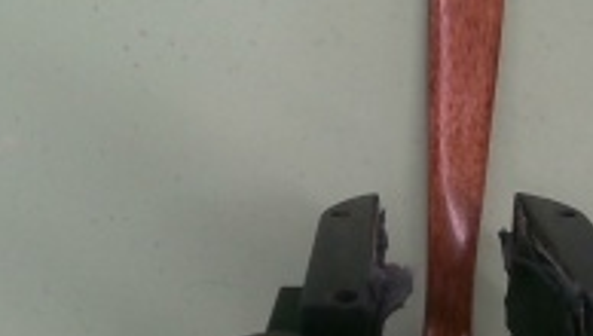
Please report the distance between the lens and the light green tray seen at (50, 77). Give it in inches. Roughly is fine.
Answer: 6
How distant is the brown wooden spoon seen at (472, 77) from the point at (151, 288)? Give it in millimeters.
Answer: 78
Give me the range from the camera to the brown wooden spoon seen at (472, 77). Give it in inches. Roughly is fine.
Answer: 5
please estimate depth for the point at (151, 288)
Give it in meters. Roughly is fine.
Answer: 0.14
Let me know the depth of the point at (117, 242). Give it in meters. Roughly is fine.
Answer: 0.15
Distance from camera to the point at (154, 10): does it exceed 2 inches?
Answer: yes
